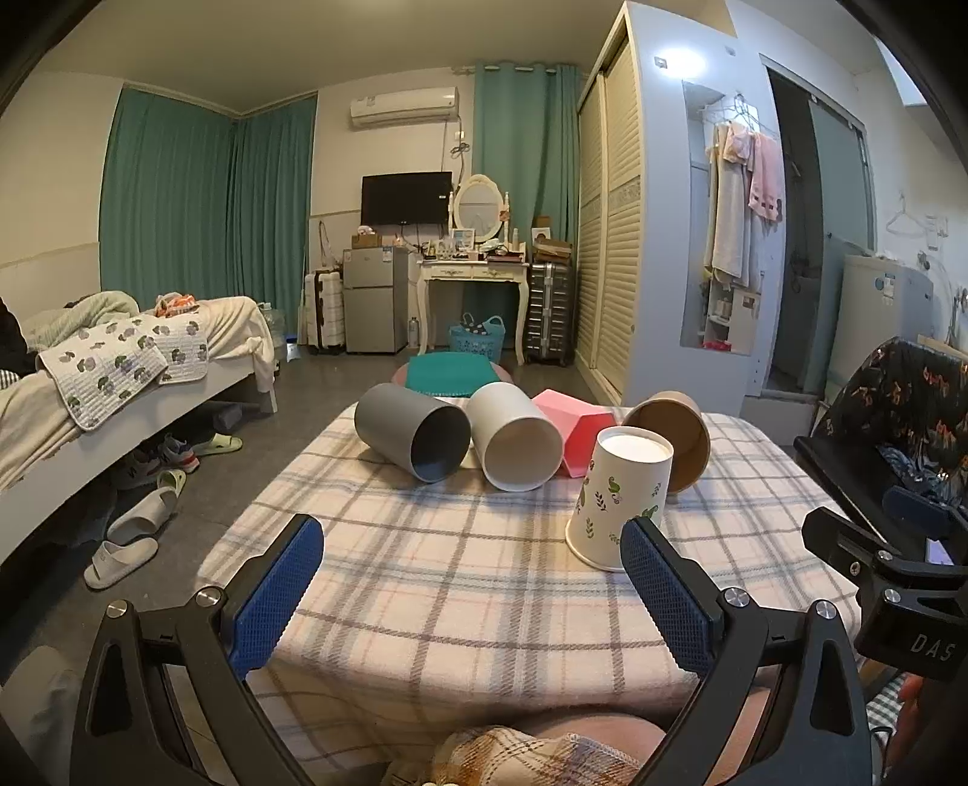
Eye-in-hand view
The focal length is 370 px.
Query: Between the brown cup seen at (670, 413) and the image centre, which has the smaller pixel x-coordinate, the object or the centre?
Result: the centre
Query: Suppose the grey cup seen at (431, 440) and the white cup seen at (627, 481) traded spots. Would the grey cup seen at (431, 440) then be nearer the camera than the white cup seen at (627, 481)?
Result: yes
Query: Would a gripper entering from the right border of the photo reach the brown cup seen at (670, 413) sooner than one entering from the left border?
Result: yes
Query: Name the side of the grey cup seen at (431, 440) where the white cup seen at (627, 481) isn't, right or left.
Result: left
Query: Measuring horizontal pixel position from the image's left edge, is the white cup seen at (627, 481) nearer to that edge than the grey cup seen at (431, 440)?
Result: no
